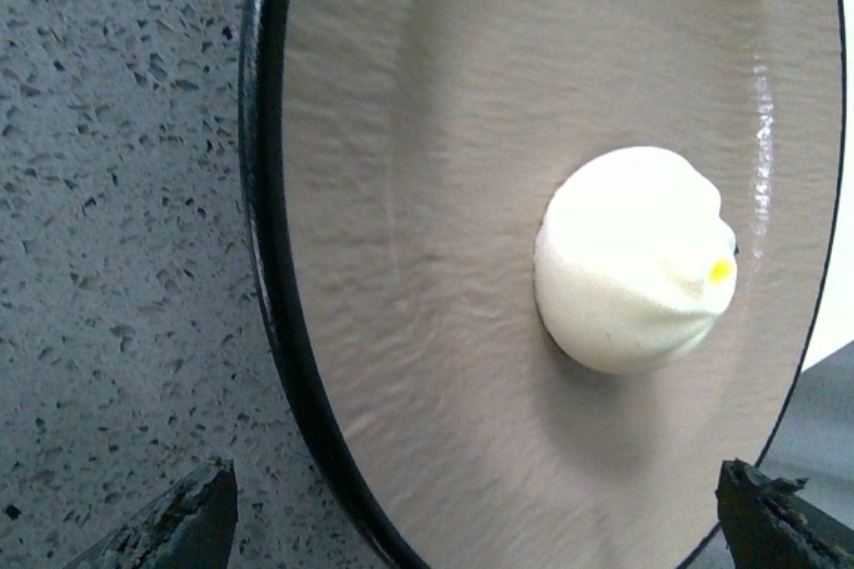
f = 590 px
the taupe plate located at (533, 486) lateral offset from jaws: 20 millimetres to the right
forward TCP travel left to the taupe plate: 29 millimetres
